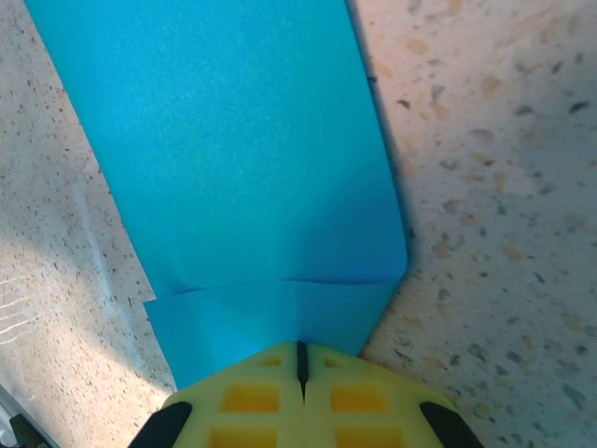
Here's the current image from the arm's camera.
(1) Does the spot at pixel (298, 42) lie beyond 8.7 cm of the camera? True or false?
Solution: False.
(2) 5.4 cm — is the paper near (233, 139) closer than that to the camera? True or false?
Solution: False.
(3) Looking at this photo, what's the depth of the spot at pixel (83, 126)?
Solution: About 12.8 cm from the camera.
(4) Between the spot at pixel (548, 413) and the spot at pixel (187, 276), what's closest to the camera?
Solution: The spot at pixel (548, 413), I think.
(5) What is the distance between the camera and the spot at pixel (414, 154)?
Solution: I'd say 6.3 cm.
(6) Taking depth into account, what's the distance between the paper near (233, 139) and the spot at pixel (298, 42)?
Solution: Estimated: 2.8 cm.
